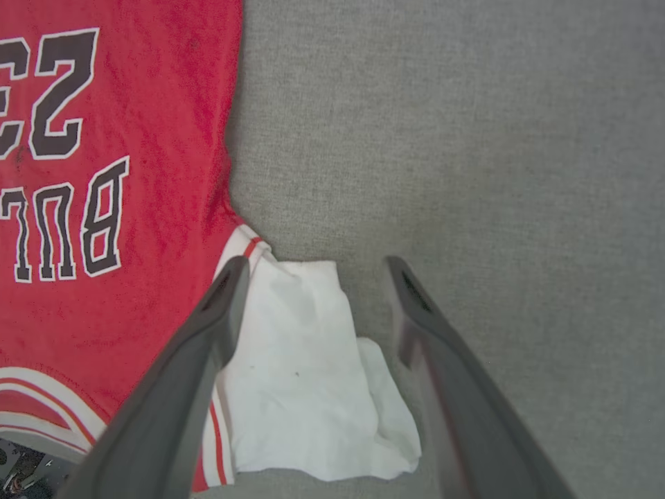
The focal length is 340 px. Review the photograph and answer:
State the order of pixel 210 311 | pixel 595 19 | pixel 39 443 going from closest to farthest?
pixel 210 311 < pixel 595 19 < pixel 39 443

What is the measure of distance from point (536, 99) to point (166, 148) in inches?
8.07

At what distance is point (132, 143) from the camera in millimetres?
193

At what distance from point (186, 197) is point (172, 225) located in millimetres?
18

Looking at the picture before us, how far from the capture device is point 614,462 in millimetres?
184

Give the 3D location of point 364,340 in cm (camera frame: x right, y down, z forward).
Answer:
(1.8, 5.0, 18.8)

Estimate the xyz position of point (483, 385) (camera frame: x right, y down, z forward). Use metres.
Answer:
(0.030, 0.028, 0.070)

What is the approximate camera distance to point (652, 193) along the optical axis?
177 millimetres

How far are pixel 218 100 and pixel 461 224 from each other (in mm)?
151

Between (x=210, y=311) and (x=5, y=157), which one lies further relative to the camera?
(x=5, y=157)

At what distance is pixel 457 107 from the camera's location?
0.182m

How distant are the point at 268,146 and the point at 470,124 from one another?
110mm

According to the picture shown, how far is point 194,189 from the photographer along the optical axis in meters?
0.188

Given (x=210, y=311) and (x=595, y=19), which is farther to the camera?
(x=595, y=19)

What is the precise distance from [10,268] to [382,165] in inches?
9.87

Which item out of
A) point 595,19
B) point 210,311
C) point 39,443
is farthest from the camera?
point 39,443

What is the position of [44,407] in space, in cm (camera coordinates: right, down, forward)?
(-19.8, 10.9, 21.5)

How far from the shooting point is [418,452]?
0.187m

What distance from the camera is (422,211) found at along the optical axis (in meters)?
0.184

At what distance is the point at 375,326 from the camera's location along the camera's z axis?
18.9 centimetres

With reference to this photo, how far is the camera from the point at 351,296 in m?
0.188

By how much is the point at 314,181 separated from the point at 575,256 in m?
0.142
